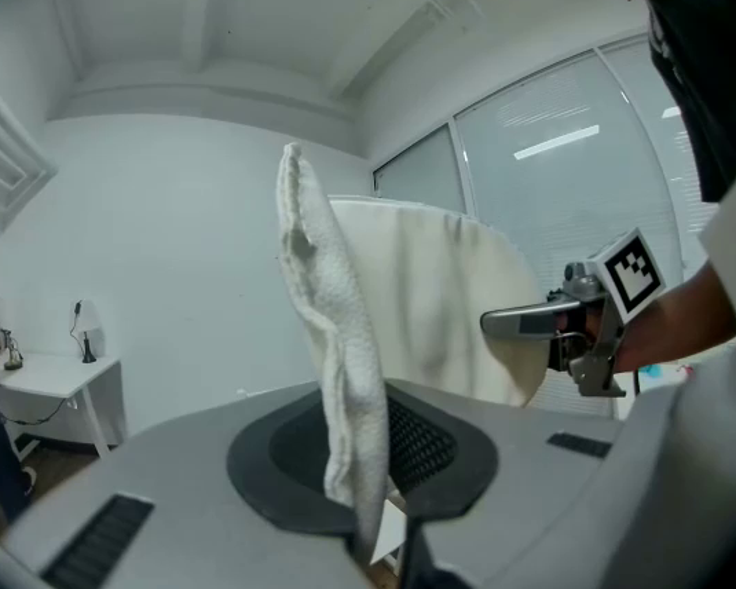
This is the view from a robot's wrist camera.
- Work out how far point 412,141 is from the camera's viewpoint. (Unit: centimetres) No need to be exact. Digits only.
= 154
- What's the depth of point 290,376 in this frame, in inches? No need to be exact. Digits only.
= 63
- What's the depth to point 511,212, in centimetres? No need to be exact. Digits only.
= 108
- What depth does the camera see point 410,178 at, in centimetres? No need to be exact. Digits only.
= 165
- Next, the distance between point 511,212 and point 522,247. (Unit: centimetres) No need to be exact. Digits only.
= 22
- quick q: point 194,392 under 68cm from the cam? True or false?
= False.
